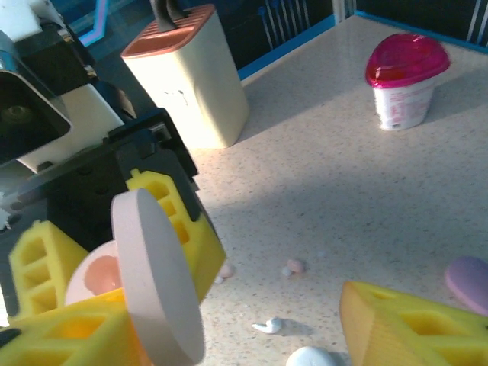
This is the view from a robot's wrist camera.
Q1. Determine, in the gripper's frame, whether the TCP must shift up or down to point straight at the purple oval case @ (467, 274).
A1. down

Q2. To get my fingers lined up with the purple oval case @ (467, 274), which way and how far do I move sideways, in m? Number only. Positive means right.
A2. 0.209

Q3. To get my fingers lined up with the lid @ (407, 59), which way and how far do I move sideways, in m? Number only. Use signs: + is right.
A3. 0.202

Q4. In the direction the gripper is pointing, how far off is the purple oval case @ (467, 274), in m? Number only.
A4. 0.148

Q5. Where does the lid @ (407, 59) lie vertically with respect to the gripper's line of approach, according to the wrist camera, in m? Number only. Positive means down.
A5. -0.051

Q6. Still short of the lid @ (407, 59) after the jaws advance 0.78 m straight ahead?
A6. No.

